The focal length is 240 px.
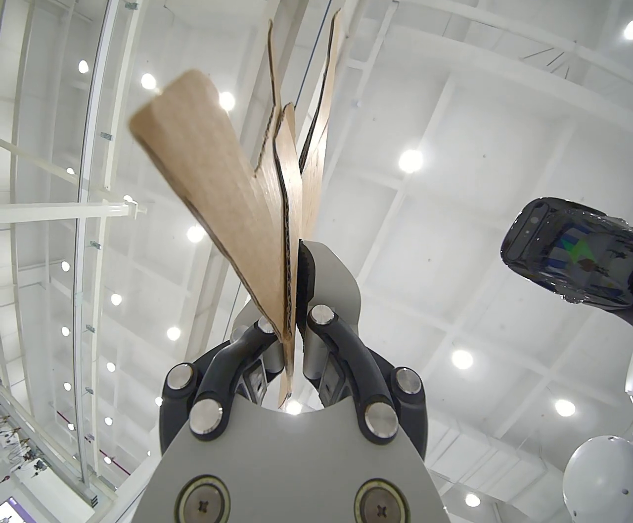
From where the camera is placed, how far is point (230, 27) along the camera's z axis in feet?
10.28

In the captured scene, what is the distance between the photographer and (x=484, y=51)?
2.27 metres

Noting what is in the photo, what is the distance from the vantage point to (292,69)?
122.75 inches

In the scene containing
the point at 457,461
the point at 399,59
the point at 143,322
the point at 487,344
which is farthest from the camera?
the point at 143,322

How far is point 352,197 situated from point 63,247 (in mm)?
5574

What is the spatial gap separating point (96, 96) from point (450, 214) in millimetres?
5003

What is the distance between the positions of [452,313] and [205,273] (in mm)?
3736

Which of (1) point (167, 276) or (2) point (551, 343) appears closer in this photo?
(2) point (551, 343)

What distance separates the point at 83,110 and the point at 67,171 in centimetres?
107.5

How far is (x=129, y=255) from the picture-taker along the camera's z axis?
173.37 inches

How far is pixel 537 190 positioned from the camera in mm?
2436

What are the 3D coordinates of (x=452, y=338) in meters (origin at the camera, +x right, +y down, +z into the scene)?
(2.208, 1.230, 3.319)

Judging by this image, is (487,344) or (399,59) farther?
(487,344)

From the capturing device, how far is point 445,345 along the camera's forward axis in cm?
340.7

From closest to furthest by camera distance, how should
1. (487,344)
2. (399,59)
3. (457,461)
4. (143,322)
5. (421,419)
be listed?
(421,419)
(399,59)
(487,344)
(457,461)
(143,322)

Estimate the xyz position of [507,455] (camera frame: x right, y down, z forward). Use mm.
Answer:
(3400, 3294, 3400)

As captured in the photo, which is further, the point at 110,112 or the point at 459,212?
the point at 110,112

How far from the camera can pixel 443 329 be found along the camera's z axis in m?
3.30

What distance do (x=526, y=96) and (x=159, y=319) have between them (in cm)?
635.9

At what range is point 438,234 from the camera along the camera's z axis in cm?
300.2

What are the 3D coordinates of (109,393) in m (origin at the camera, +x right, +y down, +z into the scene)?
(-4.222, 3.101, 5.088)

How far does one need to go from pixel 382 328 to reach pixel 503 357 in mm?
1724

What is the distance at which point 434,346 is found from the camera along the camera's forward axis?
347.2 cm
